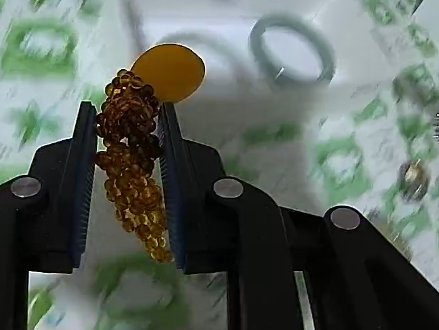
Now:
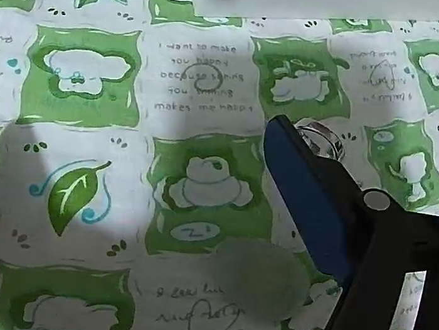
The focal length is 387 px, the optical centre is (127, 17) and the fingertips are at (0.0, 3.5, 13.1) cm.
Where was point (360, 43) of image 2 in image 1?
[270, 155]
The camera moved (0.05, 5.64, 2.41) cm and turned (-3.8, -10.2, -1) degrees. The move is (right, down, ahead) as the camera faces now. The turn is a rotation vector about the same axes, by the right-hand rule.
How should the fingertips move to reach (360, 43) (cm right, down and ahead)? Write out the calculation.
Same point in image 1: (270, 155)
Lens distortion: too large to triangulate
Depth by eye ~ 17.1 cm
Right of the camera ~ 11.9 cm
Down from the camera ~ 1.3 cm
Offset = (right, down, depth) - fingertips = (11.9, 1.3, 17.1) - (0.0, 3.5, 13.1) = (11.9, -2.2, 4.0) cm
Between the fingers? no
